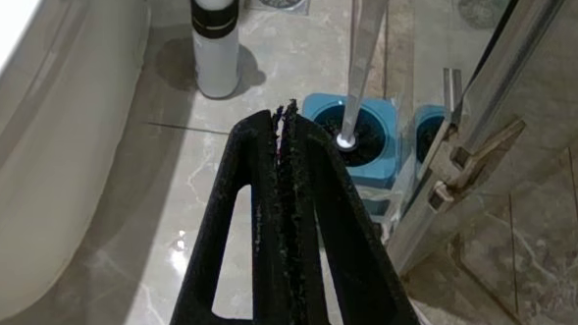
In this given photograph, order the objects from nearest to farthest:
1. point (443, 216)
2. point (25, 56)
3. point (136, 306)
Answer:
1. point (25, 56)
2. point (443, 216)
3. point (136, 306)

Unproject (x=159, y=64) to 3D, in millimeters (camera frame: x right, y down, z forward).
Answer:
(-197, -146, 923)

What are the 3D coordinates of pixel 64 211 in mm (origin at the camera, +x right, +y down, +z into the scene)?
(-261, 57, 699)

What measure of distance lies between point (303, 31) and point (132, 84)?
0.273 m

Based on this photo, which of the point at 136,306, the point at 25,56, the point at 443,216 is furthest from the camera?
the point at 136,306

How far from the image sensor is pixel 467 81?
457 mm

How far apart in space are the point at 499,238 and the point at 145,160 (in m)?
0.457

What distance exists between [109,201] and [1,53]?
417mm

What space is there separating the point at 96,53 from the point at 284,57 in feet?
0.995

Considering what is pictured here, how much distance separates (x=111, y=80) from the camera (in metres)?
0.792

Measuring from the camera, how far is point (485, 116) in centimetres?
43.2

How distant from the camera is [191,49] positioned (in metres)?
0.943

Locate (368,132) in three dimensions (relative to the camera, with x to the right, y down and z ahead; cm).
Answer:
(7.8, -3.1, 66.8)

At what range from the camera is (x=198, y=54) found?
2.701 feet

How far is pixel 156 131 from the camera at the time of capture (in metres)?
0.862

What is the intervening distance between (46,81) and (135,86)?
0.406 m

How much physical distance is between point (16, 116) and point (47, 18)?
7.7 centimetres

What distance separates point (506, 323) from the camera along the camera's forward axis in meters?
0.725

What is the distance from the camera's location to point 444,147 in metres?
0.488

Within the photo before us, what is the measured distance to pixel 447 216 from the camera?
0.573m

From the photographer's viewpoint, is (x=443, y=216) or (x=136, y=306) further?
(x=136, y=306)

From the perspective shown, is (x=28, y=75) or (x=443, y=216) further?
(x=443, y=216)
